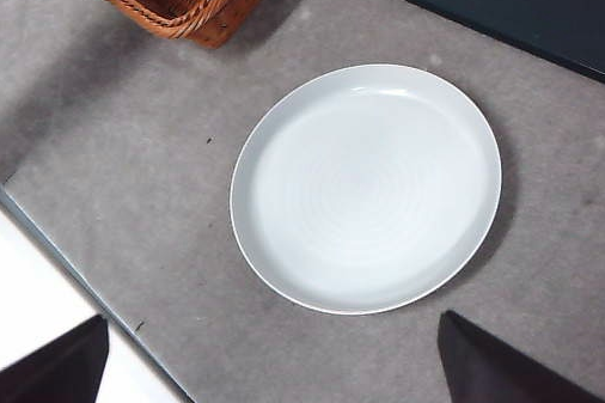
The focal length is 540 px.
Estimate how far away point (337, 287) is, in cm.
35.7
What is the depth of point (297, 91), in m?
0.41
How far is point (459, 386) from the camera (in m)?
0.11
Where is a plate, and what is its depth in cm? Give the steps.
Pixel: (365, 189)
Edges: (233, 233), (498, 145)
Apparent size = sqrt((498 - 233)^2 + (233 - 145)^2) = 279 px
Real size: about 18.7 cm
Distance = focal length * real size / apparent size = 540 * 18.7 / 279 = 36.2 cm
